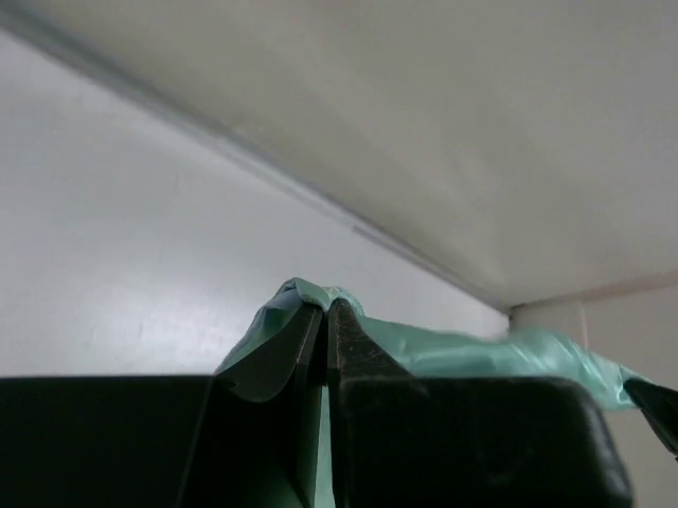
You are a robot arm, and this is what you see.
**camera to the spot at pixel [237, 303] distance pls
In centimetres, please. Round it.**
50 cm

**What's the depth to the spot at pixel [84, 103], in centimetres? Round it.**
43 cm

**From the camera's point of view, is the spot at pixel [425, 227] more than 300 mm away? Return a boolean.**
true

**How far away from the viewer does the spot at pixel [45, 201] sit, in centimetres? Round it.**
39 cm

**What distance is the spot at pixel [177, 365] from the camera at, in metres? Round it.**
0.44 m

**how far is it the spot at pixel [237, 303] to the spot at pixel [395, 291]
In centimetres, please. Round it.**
31 cm

